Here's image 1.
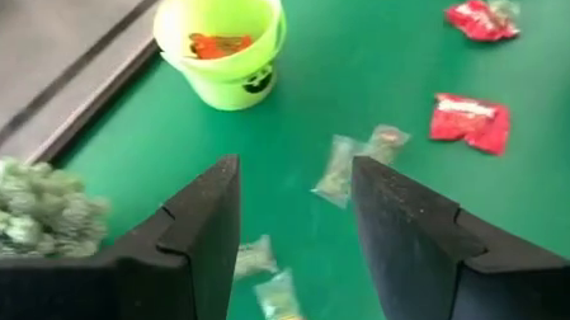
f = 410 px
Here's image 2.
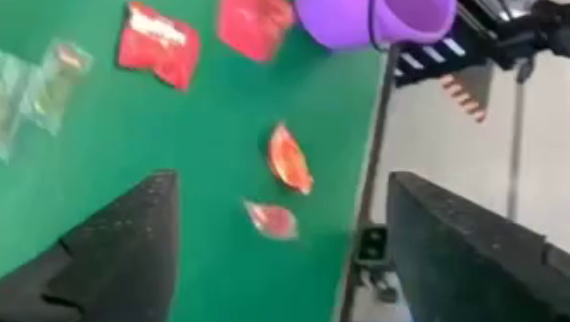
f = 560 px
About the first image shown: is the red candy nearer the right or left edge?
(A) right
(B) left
(A) right
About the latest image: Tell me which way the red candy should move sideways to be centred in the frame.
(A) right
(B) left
(A) right
